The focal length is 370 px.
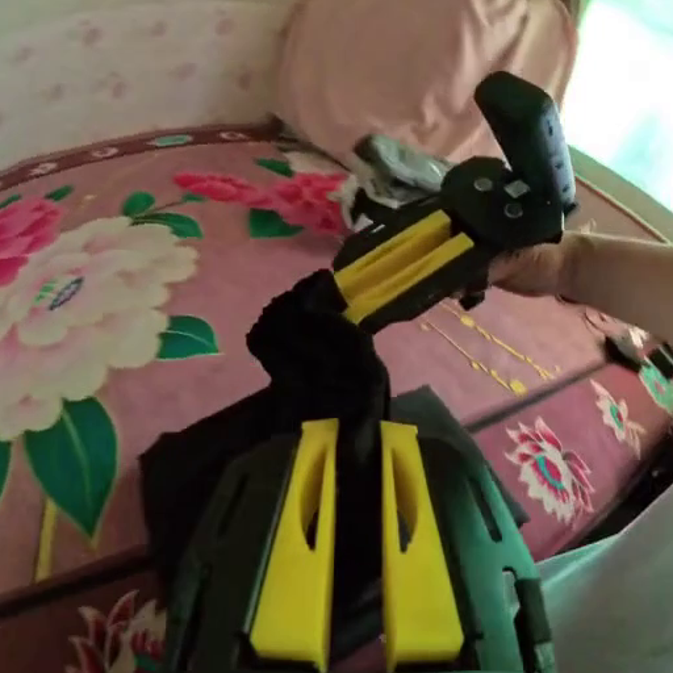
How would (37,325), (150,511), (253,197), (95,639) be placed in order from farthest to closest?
(253,197)
(37,325)
(150,511)
(95,639)

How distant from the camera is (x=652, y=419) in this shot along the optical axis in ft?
2.270

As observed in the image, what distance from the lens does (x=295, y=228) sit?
0.975m

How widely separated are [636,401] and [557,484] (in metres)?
0.453

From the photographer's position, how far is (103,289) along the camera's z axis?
0.673 meters

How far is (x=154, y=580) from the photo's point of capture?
30.1 cm

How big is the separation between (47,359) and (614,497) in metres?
1.037

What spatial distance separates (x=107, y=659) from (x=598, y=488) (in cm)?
77.2

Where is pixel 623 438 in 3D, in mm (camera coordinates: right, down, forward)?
(619, 185, 621)

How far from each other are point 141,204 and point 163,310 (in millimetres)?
558

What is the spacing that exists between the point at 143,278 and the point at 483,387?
27.48 inches

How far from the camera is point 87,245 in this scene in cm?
80.3

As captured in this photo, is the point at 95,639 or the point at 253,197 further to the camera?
the point at 253,197

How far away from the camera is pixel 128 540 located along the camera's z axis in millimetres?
329

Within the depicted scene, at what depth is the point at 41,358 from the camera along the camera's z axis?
51.8cm

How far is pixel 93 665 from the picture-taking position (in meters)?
0.216

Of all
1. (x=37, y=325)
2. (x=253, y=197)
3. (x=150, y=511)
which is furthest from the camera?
(x=253, y=197)

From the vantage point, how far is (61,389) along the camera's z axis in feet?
1.557

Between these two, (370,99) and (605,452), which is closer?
(605,452)

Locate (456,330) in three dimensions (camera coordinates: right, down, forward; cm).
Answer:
(24.4, -1.8, 73.5)

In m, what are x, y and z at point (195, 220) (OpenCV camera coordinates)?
(-0.370, -0.319, 0.938)

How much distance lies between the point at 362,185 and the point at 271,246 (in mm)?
263

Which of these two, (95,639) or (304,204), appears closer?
(95,639)
